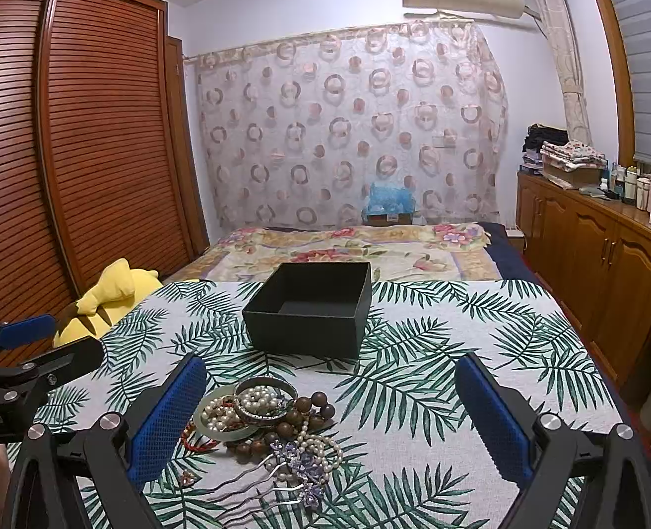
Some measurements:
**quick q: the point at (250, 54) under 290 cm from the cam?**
yes

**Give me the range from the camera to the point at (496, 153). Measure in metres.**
1.834 m

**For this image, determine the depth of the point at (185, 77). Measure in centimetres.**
200.8 cm

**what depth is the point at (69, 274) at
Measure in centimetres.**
77.7 cm

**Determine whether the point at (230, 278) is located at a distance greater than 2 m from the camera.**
no

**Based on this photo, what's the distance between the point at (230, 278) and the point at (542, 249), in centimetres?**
181.1 cm

